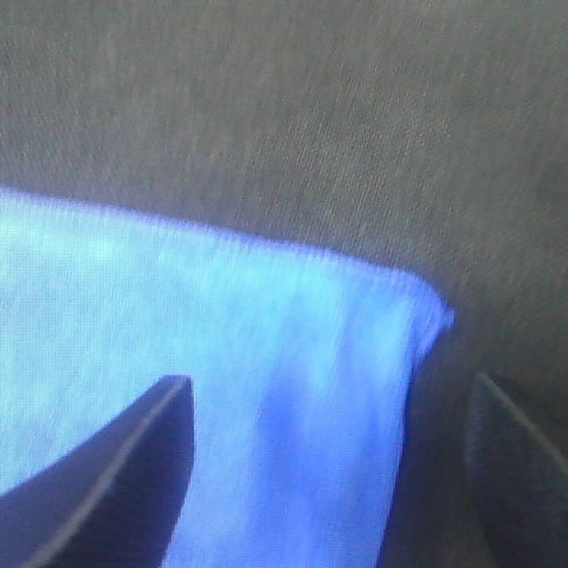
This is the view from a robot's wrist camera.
Tell the distance of the fingers tips to the towel seen at (83, 302). Use centimeters. Digits only. 8.6
